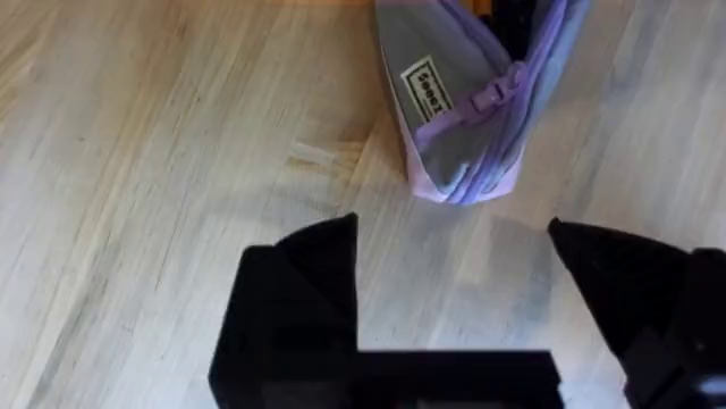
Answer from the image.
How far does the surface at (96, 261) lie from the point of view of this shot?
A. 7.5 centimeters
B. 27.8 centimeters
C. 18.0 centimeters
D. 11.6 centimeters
B.

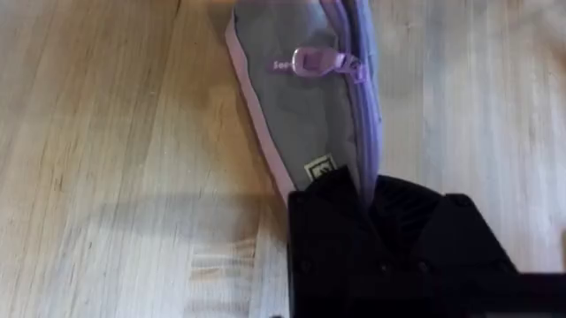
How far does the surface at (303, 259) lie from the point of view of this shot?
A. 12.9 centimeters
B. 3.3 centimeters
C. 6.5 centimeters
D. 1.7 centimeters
A.

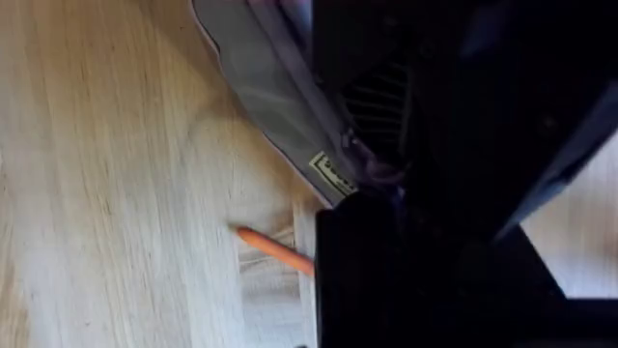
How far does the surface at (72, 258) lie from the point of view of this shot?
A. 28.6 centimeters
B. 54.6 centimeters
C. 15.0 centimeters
A.

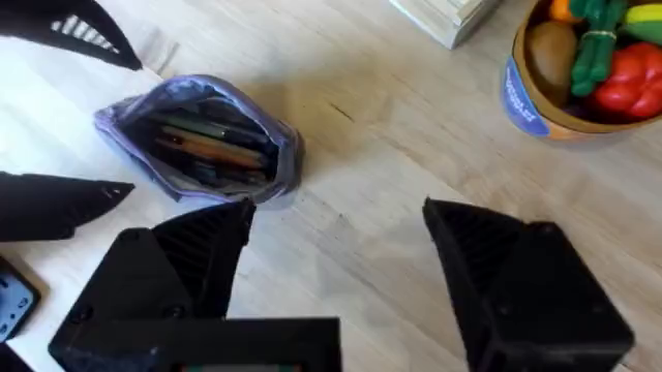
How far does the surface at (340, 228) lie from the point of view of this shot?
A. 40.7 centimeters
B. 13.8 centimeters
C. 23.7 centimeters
A.

